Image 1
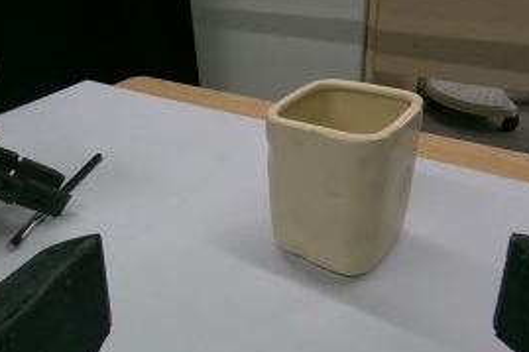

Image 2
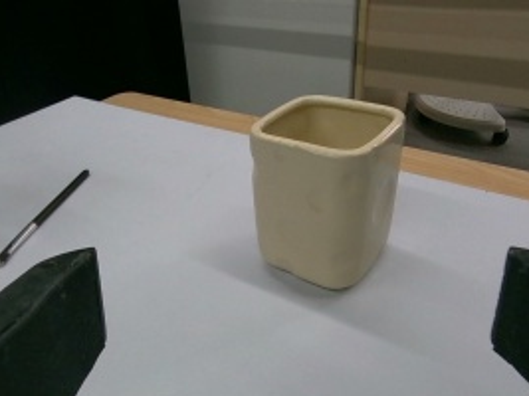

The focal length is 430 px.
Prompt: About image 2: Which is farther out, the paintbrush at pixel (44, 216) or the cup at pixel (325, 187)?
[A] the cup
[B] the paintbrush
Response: [B] the paintbrush

